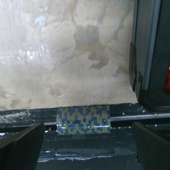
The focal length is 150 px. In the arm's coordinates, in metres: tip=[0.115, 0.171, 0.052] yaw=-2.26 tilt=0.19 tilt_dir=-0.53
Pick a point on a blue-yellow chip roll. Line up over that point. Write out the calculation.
Blue-yellow chip roll: pixel (83, 119)
Where the gripper would land: (89, 95)
Gap right in the picture ≈ -0.008 m
Gap up in the picture ≈ -0.026 m
Picture right, in the arm's axes = (cos(yaw), sin(yaw)) = (cos(-2.26), sin(-2.26)) = (-0.636, -0.772)
Picture up, in the arm's axes = (-sin(yaw), cos(yaw)) = (0.772, -0.636)
Move = gap right × picture right + gap up × picture up = -0.008 × (-0.636, -0.772) + (-0.026) × (0.772, -0.636) = (-0.015, 0.023) m
Target = tip + move = (0.115, 0.171) + (-0.015, 0.023) = (0.100, 0.194) m
Distance to move = √((-0.015)² + 0.023²) = 0.027 m
Lined up before moving (within 0.02 m)? 0.027 ≥ 0.02, so no
